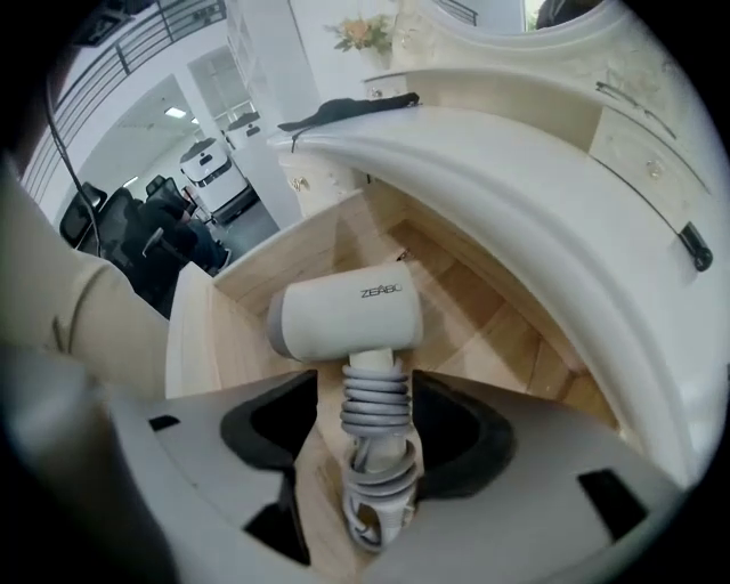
1. Given the point at 476,291 and the point at 443,243, return the one closer to the camera.
the point at 476,291
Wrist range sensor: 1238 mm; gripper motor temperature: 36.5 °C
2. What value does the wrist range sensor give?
The wrist range sensor reads 1238 mm.
3. For this image, is the point at 486,230 less than 3.6cm away from the camera? True or false?
false
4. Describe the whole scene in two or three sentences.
In the foreground, two grey gripper jaws with black pads are around the coiled cord of a white hair dryer, above an open drawer with a wooden interior. The drawer belongs to a white dressing table with a mirror, and a dark item lies on its top near some flowers. In the background there are dark office chairs, white machines and a railing on an upper level.
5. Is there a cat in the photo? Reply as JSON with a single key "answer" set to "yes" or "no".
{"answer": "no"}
6. what depth is the point at 378,350 at
11cm
7. Tell me if the open wooden drawer seen at 501,332 is beyond 30cm from the camera. True or false?
false
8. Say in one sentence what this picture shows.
A gripper is holding a white hair dryer with its cord wrapped around the handle, over an open wooden drawer in a white dressing table.
